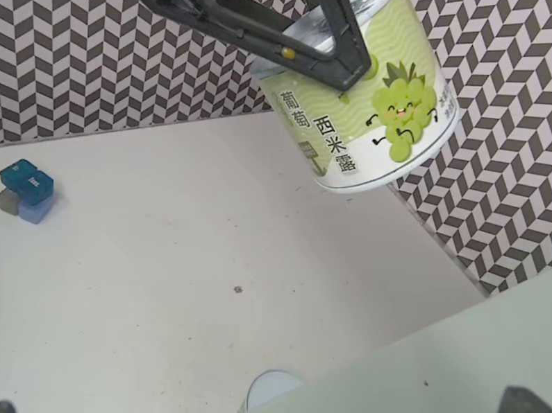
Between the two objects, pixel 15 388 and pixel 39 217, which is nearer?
pixel 15 388

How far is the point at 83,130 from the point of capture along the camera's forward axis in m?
0.76

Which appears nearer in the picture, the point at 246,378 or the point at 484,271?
the point at 246,378

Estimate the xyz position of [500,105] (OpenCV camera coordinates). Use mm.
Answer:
(319, -140, 691)

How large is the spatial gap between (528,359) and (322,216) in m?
0.55

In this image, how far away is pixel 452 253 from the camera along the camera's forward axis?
2.632 feet

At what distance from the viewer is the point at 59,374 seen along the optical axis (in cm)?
47.8

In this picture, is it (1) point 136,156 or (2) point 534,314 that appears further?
(1) point 136,156

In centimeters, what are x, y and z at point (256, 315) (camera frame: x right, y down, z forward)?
(-2.7, 12.8, 60.5)

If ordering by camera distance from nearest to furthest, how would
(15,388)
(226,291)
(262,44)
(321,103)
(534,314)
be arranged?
(262,44), (321,103), (534,314), (15,388), (226,291)

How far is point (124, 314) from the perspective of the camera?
0.54 metres

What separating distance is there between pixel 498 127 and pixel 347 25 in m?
0.60

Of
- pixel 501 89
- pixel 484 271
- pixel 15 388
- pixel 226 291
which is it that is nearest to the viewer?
pixel 15 388

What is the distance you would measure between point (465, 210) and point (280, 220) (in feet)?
0.95

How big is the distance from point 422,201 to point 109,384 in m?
0.57

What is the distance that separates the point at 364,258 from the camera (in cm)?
74.0

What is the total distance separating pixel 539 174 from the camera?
26.36 inches

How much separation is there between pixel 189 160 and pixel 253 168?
11.0cm

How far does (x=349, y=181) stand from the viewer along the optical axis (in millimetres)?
222

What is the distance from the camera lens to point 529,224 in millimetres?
693

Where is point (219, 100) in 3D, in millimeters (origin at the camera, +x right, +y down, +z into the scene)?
(-109, -194, 881)

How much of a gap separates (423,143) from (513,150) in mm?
548

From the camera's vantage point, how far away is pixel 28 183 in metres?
0.56
